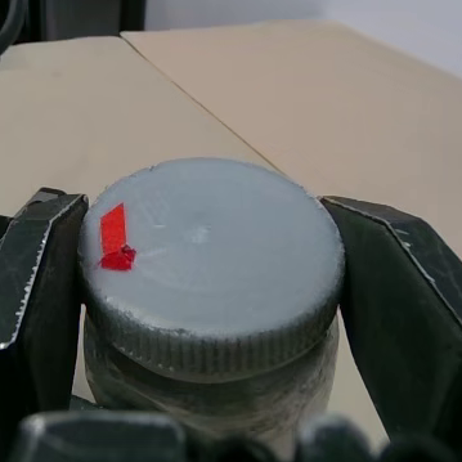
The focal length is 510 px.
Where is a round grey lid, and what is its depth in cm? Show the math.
Position in the image: (214, 260)
Edges: (81, 270), (342, 270)
Size in pixels = 342 - 81 = 261 px
Physical size ~ 4.3 cm
Distance = focal length * physical size / size in pixels = 510 * 4.3 / 261 = 8.4 cm
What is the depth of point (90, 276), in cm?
8.3
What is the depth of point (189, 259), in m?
0.083
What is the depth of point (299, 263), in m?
0.082
